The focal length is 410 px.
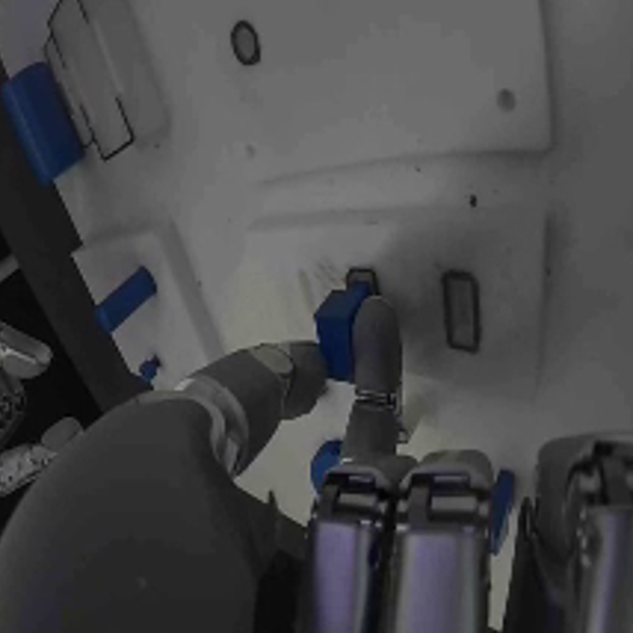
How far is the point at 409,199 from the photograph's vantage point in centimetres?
13.0

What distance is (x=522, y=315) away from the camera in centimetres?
11.3

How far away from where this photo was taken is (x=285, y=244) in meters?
0.162

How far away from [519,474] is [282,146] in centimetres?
13.7

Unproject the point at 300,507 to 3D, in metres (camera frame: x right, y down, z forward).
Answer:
(-0.012, 0.115, 0.288)

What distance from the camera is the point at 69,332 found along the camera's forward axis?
19.22 inches

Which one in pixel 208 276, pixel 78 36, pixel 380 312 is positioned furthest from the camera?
pixel 208 276

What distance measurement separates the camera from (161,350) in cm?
27.3

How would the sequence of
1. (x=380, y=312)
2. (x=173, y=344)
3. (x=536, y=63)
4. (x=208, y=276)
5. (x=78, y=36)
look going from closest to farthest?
(x=536, y=63) < (x=380, y=312) < (x=78, y=36) < (x=208, y=276) < (x=173, y=344)

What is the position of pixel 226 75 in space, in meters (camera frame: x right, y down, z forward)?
(-0.031, -0.072, 0.139)

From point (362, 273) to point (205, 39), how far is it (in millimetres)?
90

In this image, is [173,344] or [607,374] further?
[173,344]

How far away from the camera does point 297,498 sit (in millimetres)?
284

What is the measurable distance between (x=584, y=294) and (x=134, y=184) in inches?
8.76

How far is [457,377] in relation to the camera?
0.457 feet

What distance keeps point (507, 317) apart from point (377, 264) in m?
0.045

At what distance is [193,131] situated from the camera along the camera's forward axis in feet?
0.568

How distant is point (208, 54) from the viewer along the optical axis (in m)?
0.139

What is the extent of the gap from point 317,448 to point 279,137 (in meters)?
0.150

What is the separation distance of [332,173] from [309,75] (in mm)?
30

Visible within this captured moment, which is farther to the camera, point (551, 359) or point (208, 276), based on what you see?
point (208, 276)

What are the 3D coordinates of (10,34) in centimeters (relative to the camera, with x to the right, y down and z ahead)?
(-20.9, -17.5, 21.8)
